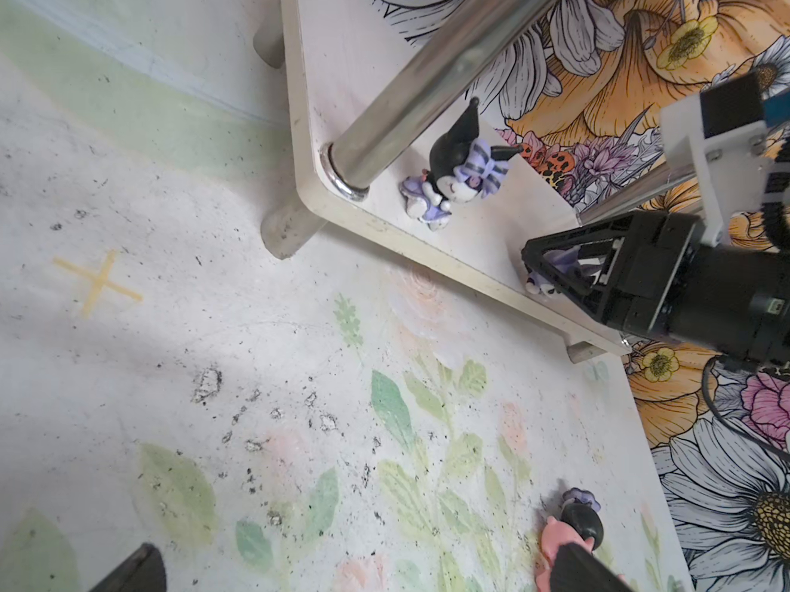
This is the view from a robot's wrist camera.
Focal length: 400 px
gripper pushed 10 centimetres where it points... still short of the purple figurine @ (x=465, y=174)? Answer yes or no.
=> yes
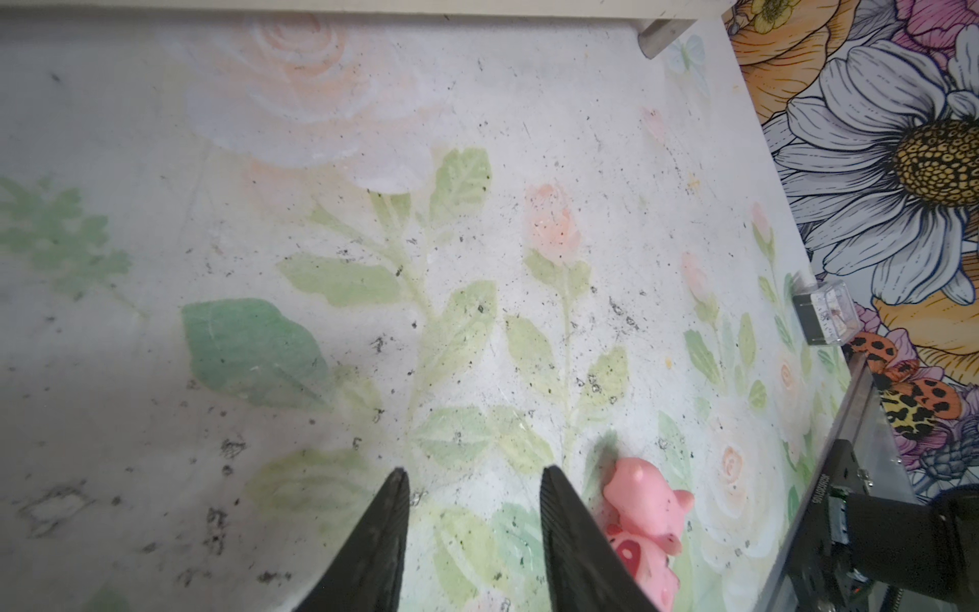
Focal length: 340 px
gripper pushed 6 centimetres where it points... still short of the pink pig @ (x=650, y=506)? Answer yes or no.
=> no
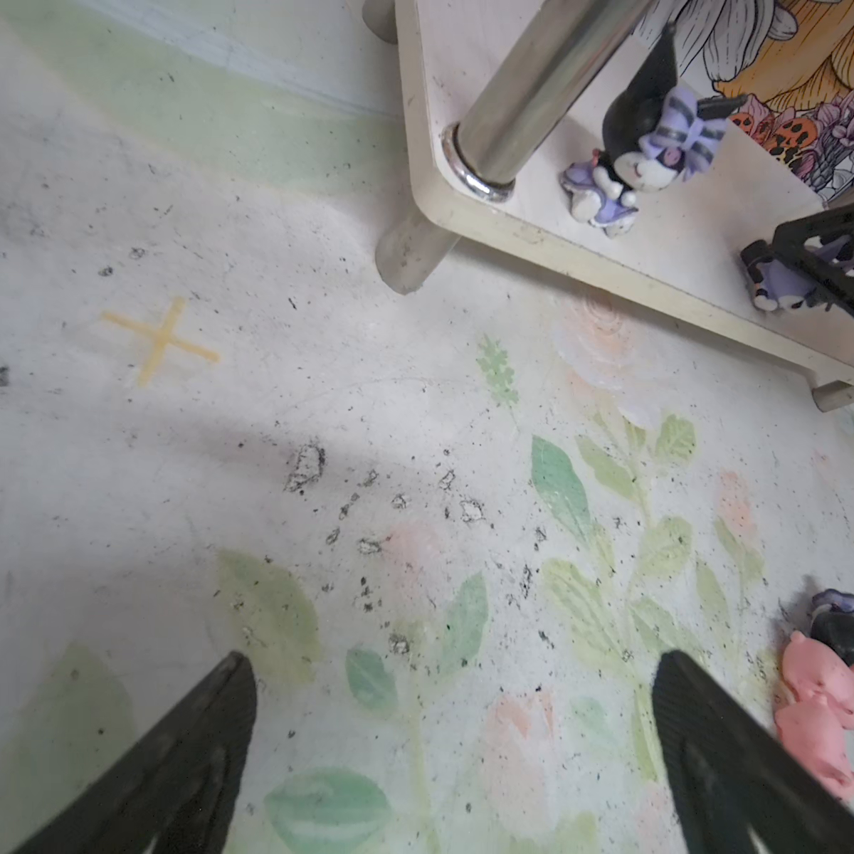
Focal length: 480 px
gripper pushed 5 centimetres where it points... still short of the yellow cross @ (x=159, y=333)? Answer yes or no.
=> yes
